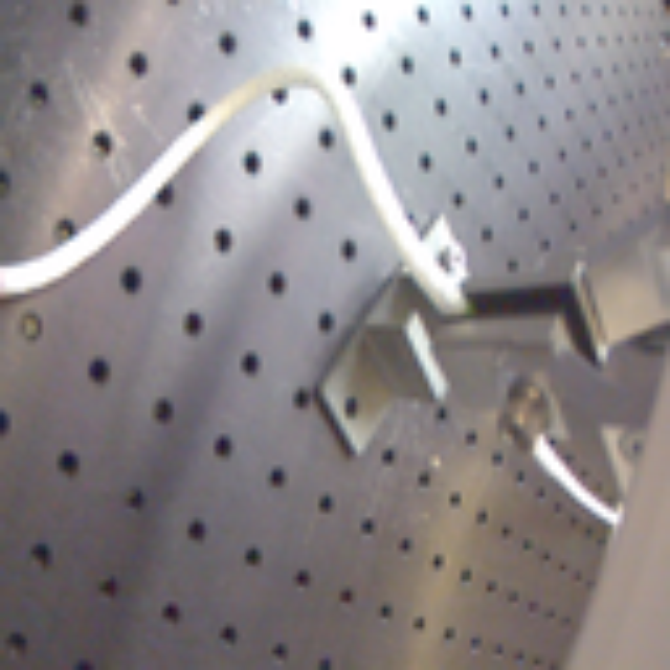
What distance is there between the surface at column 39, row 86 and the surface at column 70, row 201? approximately 1.2 inches
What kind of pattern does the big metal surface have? It has a regular grid of small, dark round holes.
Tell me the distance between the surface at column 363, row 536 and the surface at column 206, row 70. approximately 6.1 inches
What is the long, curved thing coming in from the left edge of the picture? A white cable or tube
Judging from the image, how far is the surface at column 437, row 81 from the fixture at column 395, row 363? approximately 4.2 inches
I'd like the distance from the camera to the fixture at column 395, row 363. approximately 8.5 inches
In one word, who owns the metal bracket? Unknown
